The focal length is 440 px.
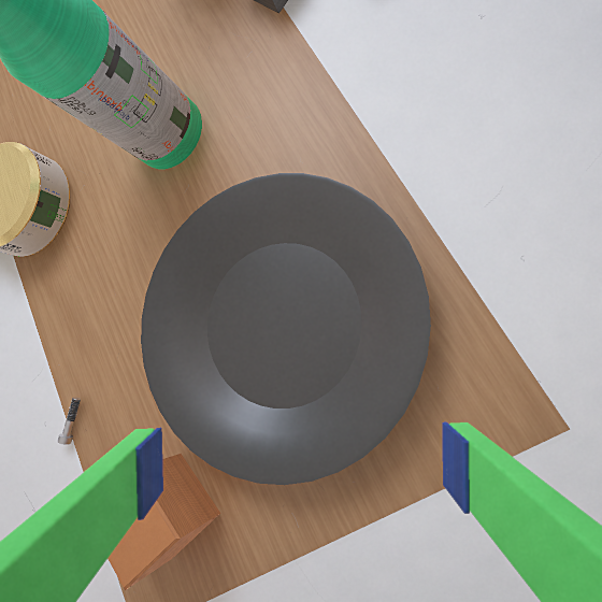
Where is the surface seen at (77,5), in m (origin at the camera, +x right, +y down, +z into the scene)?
(-0.110, -0.146, 0.215)

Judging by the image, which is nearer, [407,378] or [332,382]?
[407,378]

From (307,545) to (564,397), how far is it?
0.161 meters

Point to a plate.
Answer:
[285, 328]

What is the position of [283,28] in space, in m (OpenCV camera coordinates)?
(-0.012, -0.191, 0.306)

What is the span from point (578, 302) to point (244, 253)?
193 millimetres

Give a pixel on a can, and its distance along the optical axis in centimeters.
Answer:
(30, 200), 31.7 centimeters

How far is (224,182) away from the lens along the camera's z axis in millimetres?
304

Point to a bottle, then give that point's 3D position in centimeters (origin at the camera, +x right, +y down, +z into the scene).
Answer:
(99,77), at (-10.9, -12.0, 23.4)

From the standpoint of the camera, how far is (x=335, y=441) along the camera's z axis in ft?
0.780

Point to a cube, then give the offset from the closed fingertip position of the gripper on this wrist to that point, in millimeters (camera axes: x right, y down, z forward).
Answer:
(165, 524), offset (-73, 75, 109)

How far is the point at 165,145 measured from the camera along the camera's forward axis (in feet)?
0.974

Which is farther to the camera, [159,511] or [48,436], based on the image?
[48,436]

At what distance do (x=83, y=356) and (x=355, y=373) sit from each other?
0.207 meters

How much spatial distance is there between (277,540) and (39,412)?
20.8 centimetres

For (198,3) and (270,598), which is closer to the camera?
(270,598)

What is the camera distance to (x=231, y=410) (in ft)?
0.882

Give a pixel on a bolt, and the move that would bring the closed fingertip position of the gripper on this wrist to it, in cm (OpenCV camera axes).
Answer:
(69,423), offset (-16.6, 4.3, 18.8)

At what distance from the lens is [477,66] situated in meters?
0.257

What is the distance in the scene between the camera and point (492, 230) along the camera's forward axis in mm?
242

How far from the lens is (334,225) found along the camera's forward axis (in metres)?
0.260

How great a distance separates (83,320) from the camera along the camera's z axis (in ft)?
1.078
